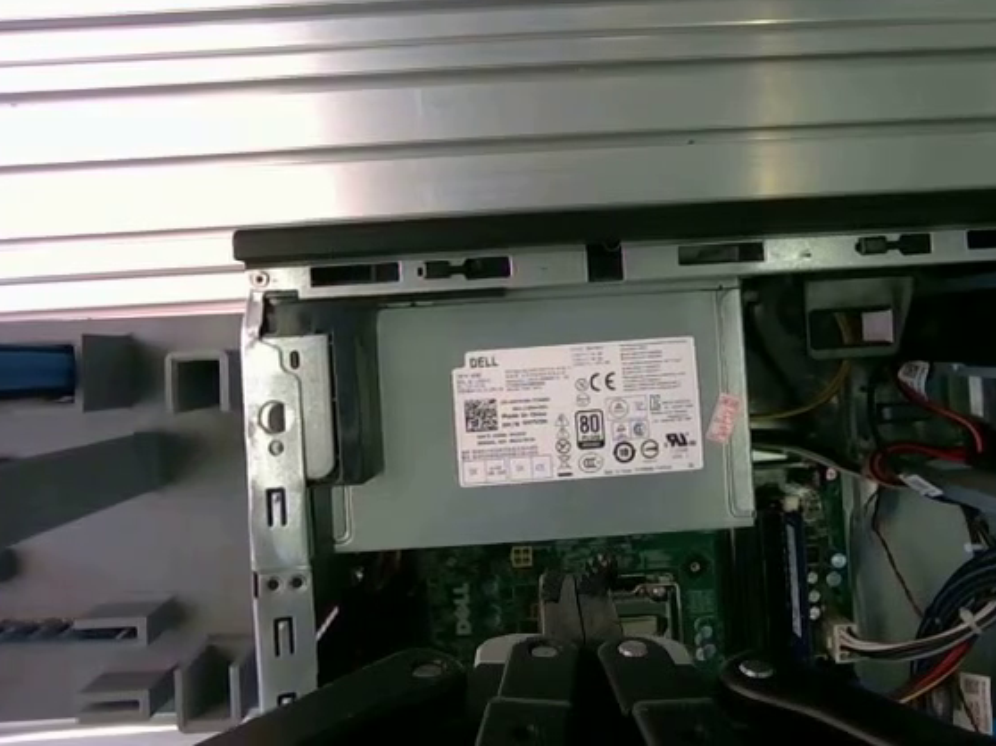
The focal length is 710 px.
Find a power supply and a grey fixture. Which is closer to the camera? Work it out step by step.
Power supply: pixel (552, 427), depth ~ 22.3 cm
Grey fixture: pixel (70, 480), depth ~ 29.0 cm
Compare the depths: 22.3 < 29.0
Answer: power supply
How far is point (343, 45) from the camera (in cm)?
38.2
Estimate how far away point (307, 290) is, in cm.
21.3
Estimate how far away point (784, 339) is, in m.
0.376
